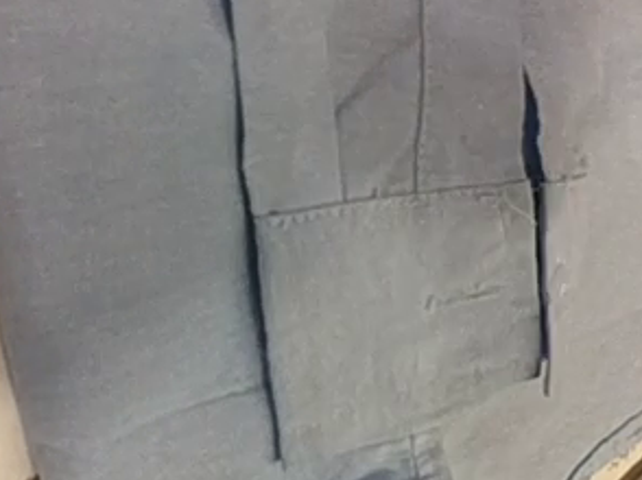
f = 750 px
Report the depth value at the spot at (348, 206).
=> 6.6 inches
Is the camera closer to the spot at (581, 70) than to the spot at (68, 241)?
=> No
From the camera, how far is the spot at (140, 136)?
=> 5.4 inches
